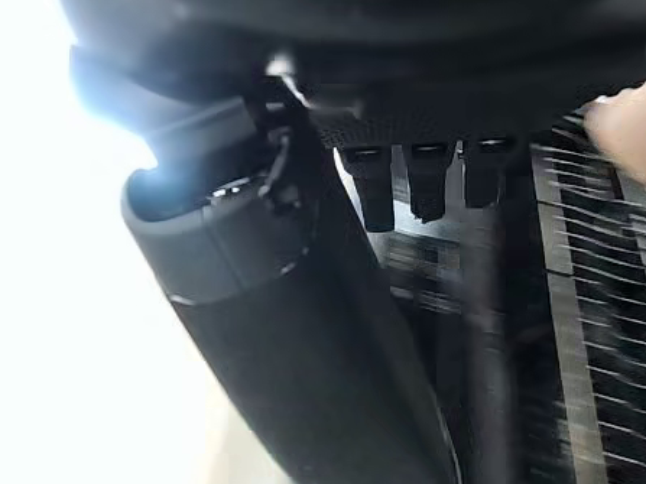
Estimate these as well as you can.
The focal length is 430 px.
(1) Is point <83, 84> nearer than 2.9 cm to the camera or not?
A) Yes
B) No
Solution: B
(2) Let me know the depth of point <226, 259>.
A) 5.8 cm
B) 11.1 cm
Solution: A
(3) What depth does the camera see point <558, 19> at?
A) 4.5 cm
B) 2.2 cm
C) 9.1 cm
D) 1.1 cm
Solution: A
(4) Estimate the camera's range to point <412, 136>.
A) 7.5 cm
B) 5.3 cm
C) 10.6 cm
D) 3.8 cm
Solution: A
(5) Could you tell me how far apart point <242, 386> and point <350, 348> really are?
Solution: 1.8 cm
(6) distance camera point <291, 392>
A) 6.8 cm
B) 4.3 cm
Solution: A
